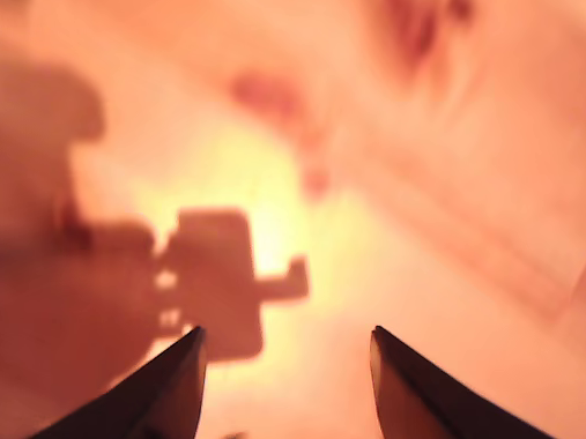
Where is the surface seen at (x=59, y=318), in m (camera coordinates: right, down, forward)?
(-0.094, 0.040, 0.209)

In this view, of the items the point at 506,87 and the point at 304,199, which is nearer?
the point at 304,199

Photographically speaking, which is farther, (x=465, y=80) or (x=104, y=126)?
(x=465, y=80)

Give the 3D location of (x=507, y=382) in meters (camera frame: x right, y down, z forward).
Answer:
(0.111, 0.085, 0.273)

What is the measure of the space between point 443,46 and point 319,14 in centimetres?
6.5

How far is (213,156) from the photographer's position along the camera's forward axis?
0.744 ft

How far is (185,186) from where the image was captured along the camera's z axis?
0.223 meters

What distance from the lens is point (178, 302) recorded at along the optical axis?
22.3 cm

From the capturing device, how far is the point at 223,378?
0.750 ft

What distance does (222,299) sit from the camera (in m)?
0.228

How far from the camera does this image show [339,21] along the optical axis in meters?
0.243

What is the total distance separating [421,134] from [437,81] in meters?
0.027

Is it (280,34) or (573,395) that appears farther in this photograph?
(573,395)

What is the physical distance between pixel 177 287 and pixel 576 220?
0.699ft

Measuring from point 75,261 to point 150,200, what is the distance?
0.039 m

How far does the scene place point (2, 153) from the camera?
202mm

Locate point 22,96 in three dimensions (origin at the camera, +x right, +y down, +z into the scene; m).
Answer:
(-0.105, -0.048, 0.204)

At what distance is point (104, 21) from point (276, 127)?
3.23 inches

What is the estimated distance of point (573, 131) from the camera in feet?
0.935

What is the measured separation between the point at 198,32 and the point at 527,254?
0.646ft

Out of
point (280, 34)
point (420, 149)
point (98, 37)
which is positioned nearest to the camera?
point (98, 37)

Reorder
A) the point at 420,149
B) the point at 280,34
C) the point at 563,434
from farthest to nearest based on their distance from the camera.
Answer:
the point at 563,434 → the point at 420,149 → the point at 280,34

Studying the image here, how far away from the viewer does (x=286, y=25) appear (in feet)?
0.774
